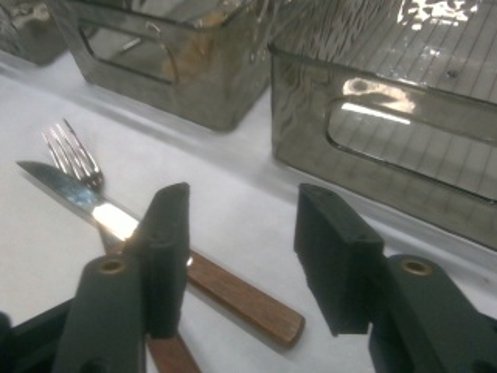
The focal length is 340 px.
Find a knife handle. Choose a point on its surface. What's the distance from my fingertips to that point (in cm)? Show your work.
Where the fingertips would meet: pixel (239, 206), depth ≈ 11.2 cm
Knife handle: pixel (269, 314), depth ≈ 14.8 cm
Ahead = object depth - fingertip depth = 14.8 - 11.2 = 3.6 cm
Right of the fingertips ≈ 1.6 cm
Down from the fingertips ≈ 5.0 cm
Straight-line distance = √(ahead² + right² + down²) = √(3.6² + 1.6² + 5.0²) = 6.4 cm
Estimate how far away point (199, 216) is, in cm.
19.5
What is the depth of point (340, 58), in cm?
25.1
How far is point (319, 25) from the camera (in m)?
0.192
